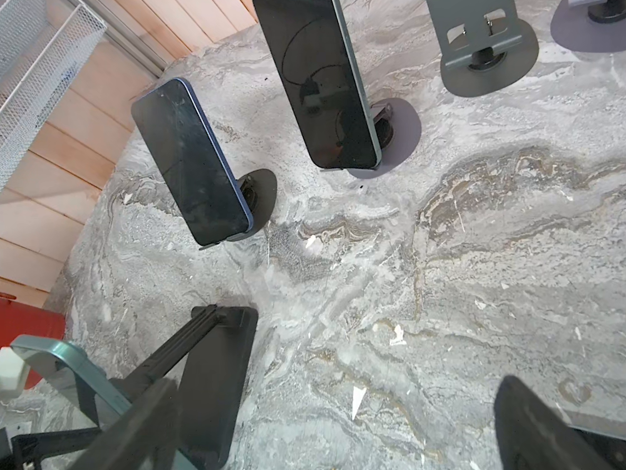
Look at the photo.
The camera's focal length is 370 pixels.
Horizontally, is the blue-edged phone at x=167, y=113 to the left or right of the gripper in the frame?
left

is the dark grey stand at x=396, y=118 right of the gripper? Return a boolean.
true

